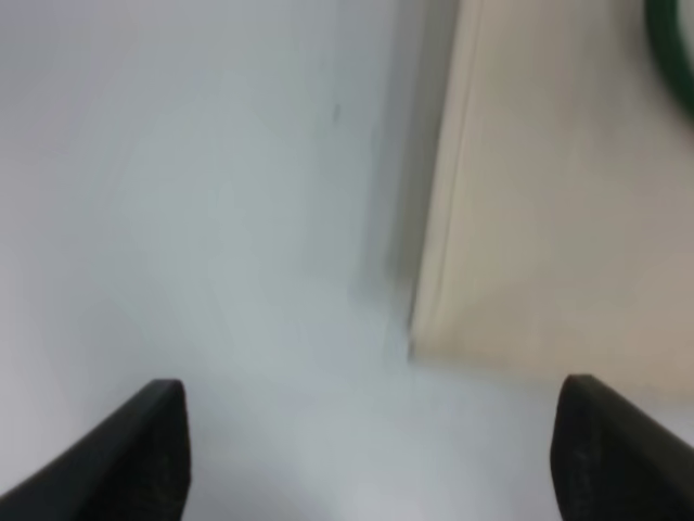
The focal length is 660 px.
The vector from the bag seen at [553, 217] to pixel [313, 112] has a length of 133mm.
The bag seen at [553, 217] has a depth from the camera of 322mm.
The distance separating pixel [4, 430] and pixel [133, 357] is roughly 85mm.
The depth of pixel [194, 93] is 339mm.
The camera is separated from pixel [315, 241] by 357mm.
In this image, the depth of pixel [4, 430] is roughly 372mm.
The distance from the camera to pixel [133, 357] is 366mm.
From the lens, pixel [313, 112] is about 343mm away.
